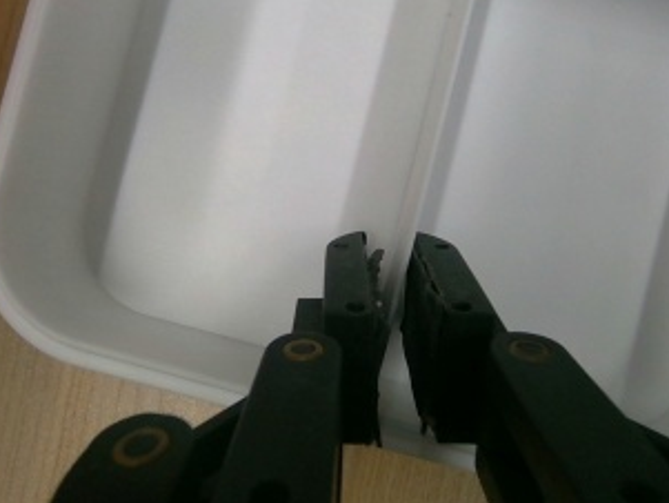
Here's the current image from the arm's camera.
Next, the distance between point (x=25, y=430) and point (x=87, y=168). [millimetres] Roughly is fine.
Around 67 mm.
Next, the distance between point (x=483, y=134) and point (x=225, y=87). [millimetres] Roughly is fine.
Around 64 mm.
Next, the distance between point (x=47, y=90) and point (x=534, y=232). [millimetres] Roughly is fine.
Around 105 mm.
Camera-to-point (x=47, y=90) range? [millimetres] Roughly is fine.
Roughly 89 mm.
How far into the scene is point (x=25, y=430), counting from the camera? [millimetres] Roughly is fine.
Maybe 116 mm.
